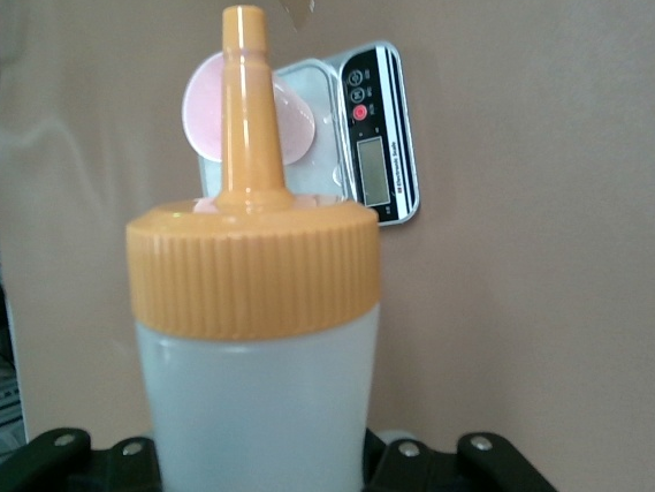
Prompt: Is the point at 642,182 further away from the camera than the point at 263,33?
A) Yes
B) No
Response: A

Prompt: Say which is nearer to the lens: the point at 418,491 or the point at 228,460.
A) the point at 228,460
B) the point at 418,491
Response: A

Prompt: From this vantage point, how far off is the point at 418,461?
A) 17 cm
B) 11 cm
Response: B

